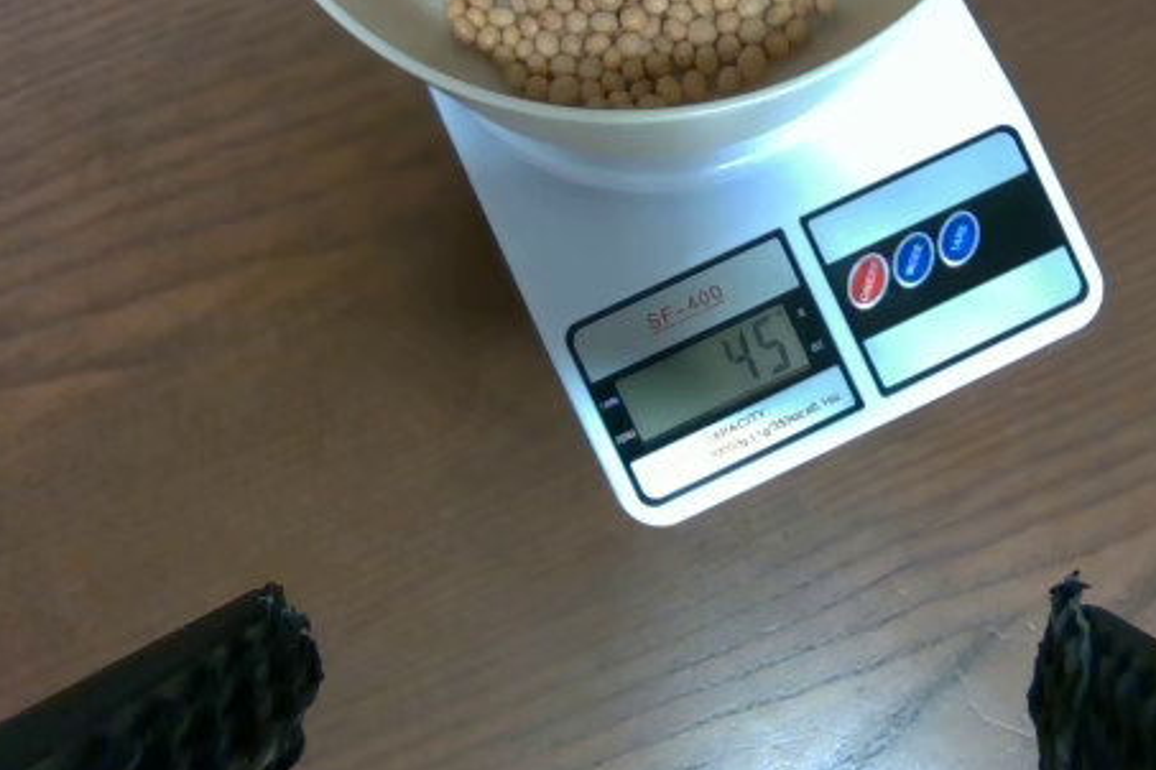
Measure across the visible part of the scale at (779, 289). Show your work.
Physical span: about 15.1 cm
Edge pixels: (535, 318), (1017, 97)
Apparent span = sqrt((1017 - 535)^2 + (318 - 97)^2) = 530 px
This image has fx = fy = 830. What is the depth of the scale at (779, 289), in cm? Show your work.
Depth = focal length * physical span / apparent span = 830 * 15.1 / 530 = 23.6 cm
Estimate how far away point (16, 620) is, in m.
0.24
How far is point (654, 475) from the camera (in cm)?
22.9
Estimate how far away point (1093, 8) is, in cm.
26.3
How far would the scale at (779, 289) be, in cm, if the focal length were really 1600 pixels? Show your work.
Depth = focal length * physical span / apparent span = 1600 * 15.1 / 530 = 45.6 cm
